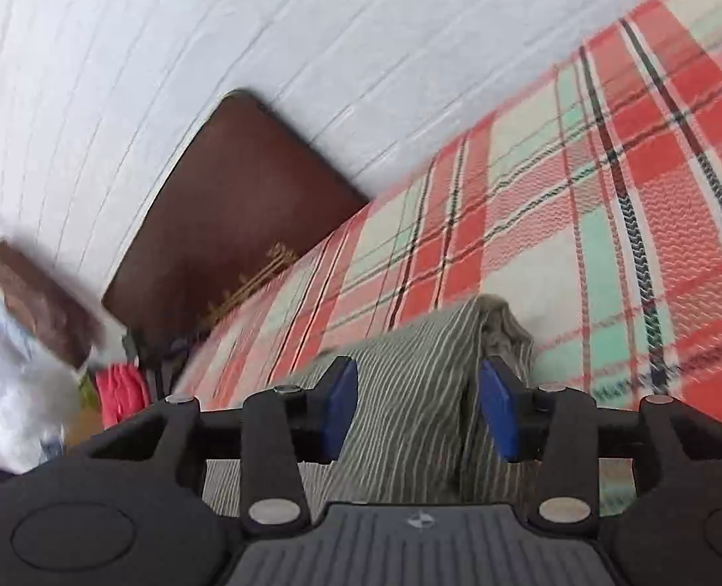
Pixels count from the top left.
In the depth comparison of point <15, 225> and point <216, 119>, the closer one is point <216, 119>.
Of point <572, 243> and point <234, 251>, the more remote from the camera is point <234, 251>.
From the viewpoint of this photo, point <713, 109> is 0.201 m away.
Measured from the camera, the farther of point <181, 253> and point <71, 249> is point <71, 249>.
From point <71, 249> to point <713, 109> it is 1.203 m.
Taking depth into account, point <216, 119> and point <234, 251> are 0.248 m apart.
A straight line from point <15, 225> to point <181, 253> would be 0.619 m long.
